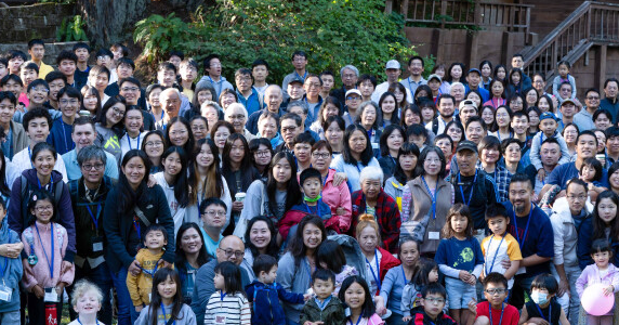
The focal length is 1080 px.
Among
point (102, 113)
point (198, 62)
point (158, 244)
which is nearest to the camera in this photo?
point (158, 244)

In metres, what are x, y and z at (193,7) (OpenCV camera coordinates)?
(-1.75, -2.35, 16.28)

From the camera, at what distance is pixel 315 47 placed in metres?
14.2

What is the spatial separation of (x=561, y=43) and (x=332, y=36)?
20.4ft

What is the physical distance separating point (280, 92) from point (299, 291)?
114 inches

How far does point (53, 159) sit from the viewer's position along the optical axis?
7382 millimetres

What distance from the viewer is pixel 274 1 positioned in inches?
573

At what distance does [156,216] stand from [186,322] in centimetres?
81

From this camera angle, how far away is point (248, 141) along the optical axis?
28.4 ft

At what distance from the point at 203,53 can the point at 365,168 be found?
612cm

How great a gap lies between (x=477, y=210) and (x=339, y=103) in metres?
2.34

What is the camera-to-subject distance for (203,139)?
836cm

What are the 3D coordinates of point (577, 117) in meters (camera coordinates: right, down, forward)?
(2.99, -0.50, 11.87)

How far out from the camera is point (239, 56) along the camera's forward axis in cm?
1399

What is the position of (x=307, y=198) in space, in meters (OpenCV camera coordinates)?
(-0.01, 0.27, 8.15)

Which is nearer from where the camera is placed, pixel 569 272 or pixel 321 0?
pixel 569 272

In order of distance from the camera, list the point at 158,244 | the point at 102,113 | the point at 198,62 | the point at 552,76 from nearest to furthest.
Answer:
the point at 158,244 → the point at 102,113 → the point at 198,62 → the point at 552,76

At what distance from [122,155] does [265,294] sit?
1490 millimetres

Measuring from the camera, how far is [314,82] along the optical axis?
10.5 m

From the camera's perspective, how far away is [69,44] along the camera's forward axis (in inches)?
611

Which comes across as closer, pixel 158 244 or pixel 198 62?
pixel 158 244

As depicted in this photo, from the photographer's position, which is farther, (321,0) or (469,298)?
(321,0)

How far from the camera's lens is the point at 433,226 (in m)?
8.46
